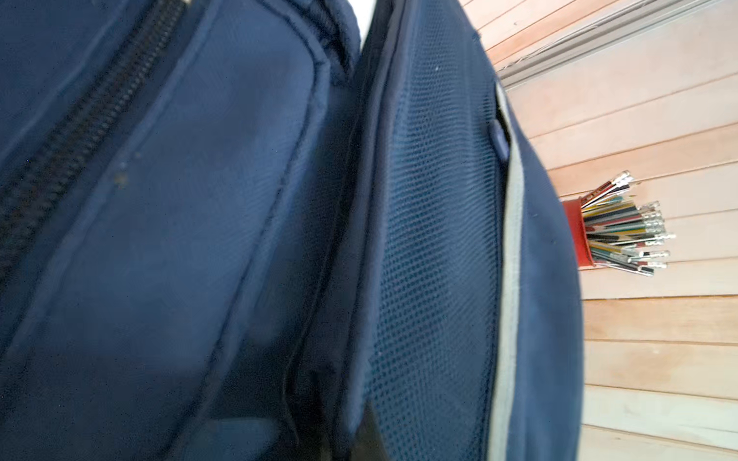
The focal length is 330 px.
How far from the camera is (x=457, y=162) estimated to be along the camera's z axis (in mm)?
136

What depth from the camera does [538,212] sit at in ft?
0.620

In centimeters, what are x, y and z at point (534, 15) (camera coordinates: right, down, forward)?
(28.9, -35.6, 59.7)

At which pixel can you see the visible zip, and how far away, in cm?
[57, 159], 5.3 cm

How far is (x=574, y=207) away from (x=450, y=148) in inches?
16.45

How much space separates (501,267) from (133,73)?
0.145 meters

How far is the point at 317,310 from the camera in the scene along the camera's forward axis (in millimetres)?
88

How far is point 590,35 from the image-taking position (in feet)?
2.089

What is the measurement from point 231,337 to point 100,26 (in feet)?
0.212

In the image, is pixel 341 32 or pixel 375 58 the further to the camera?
pixel 375 58

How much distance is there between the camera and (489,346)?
5.16 inches

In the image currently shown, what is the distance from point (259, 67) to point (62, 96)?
0.040 meters

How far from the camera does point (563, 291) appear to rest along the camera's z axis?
18.5cm

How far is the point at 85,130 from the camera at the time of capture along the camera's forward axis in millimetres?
55

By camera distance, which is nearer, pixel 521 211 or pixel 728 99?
pixel 521 211

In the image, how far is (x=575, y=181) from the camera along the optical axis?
0.664m

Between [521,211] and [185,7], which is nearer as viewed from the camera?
[185,7]

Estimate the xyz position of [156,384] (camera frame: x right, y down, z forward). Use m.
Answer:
(-0.043, 0.029, 0.063)
